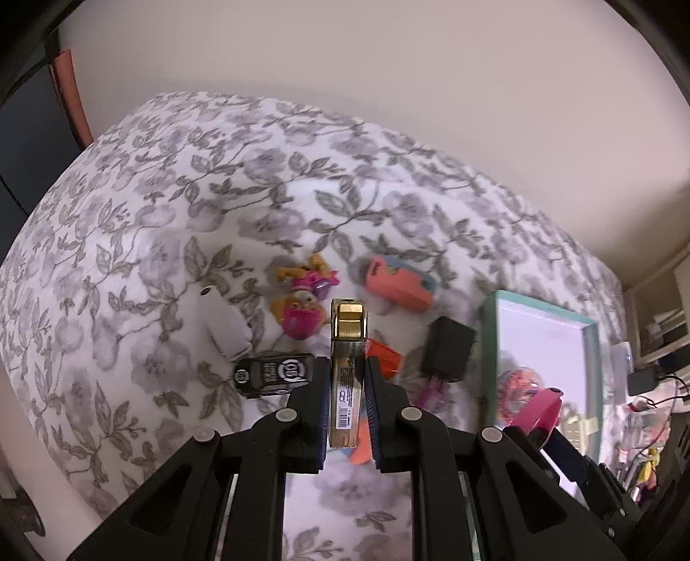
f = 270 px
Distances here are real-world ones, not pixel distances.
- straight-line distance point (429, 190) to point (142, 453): 46 centimetres
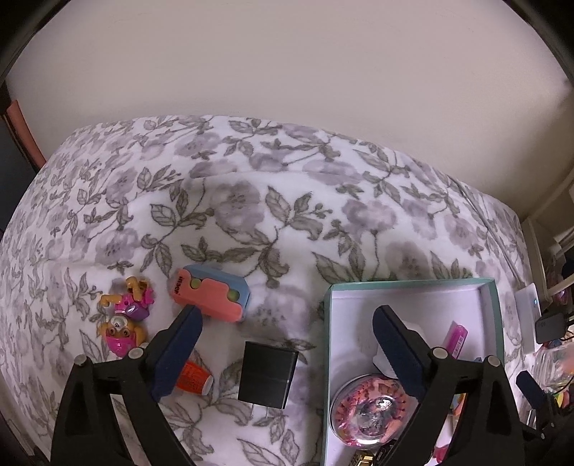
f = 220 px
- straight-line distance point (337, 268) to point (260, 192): 13 centimetres
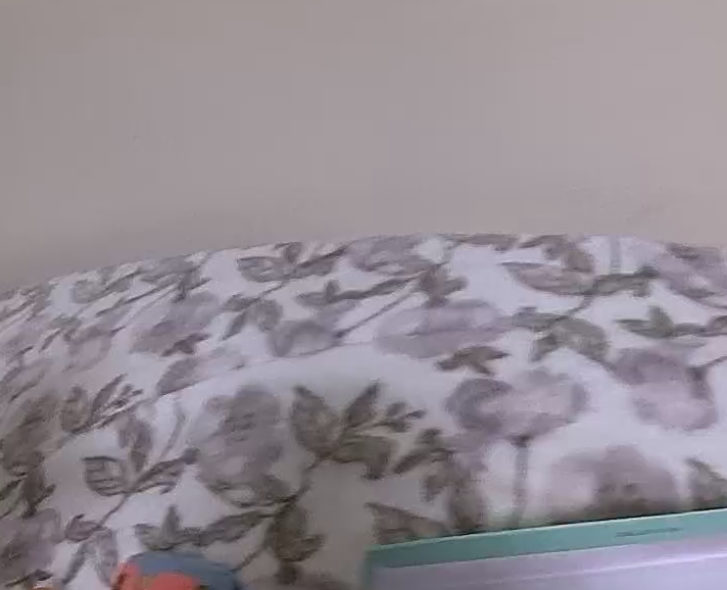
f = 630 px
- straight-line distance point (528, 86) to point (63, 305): 45 centimetres
